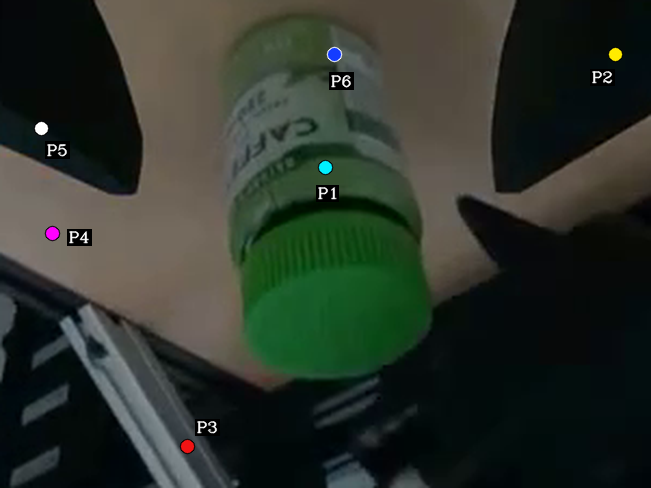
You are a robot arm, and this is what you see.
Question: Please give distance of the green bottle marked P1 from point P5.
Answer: 8.2 cm

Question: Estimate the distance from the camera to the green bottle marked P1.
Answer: 16.0 cm

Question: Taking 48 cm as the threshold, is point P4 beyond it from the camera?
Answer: nope

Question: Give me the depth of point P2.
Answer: 6.4 cm

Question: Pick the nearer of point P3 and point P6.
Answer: point P6

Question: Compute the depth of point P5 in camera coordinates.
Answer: 8.5 cm

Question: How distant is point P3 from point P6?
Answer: 17.9 cm

